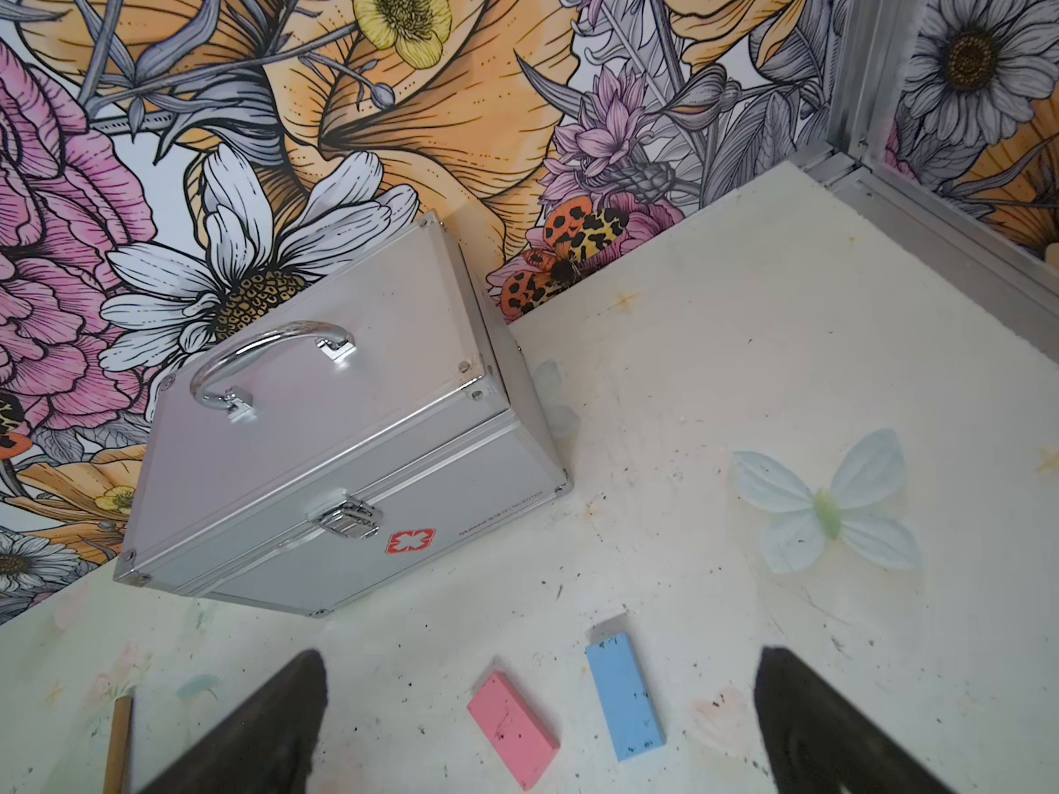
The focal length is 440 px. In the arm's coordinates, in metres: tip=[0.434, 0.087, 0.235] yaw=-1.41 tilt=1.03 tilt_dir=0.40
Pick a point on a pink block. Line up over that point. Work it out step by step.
Pink block: pixel (525, 746)
Spot straight below the gripper: (668, 684)
Error right in the picture ≈ -0.090 m
Error up in the picture ≈ -0.031 m
Picture right, in the arm's axes = (cos(yaw), sin(yaw)) = (cos(-1.41), sin(-1.41)) = (0.160, -0.987)
Picture up, in the arm's axes = (-sin(yaw), cos(yaw)) = (0.987, 0.160)
Move = error right × picture right + error up × picture up = -0.090 × (0.160, -0.987) + (-0.031) × (0.987, 0.160) = (-0.045, 0.084) m
New position = tip + move = (0.434, 0.087) + (-0.045, 0.084) = (0.389, 0.171) m
Length of the move = √((-0.045)² + 0.084²) = 0.095 m
Lined up before moving (within 0.02 m)? 0.095 ≥ 0.02, so no
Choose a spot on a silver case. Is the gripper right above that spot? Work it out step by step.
Silver case: pixel (411, 428)
Spot straight below the gripper: (668, 684)
Error right in the picture ≈ -0.102 m
Error up in the picture ≈ 0.113 m
Picture right, in the arm's axes = (cos(yaw), sin(yaw)) = (cos(-1.41), sin(-1.41)) = (0.160, -0.987)
Picture up, in the arm's axes = (-sin(yaw), cos(yaw)) = (0.987, 0.160)
Move = error right × picture right + error up × picture up = -0.102 × (0.160, -0.987) + 0.113 × (0.987, 0.160) = (0.095, 0.119) m
New position = tip + move = (0.434, 0.087) + (0.095, 0.119) = (0.529, 0.206) m
Length of the move = √(0.095² + 0.119²) = 0.152 m
Lined up (within 0.02 m)? 0.152 ≥ 0.02, so no
